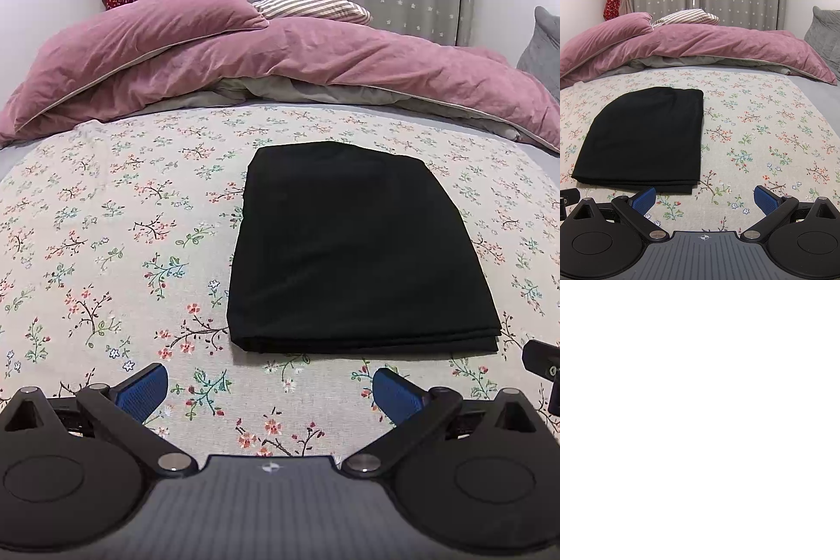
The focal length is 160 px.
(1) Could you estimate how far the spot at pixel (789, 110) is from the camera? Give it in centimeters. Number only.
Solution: 39.5
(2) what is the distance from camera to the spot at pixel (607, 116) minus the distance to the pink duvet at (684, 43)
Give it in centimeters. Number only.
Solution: -31.4
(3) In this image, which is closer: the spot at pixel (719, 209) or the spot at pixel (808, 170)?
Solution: spot at pixel (719, 209)
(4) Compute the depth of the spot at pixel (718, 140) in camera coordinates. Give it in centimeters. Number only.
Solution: 29.4
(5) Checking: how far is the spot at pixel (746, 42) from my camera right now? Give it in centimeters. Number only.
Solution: 60.8
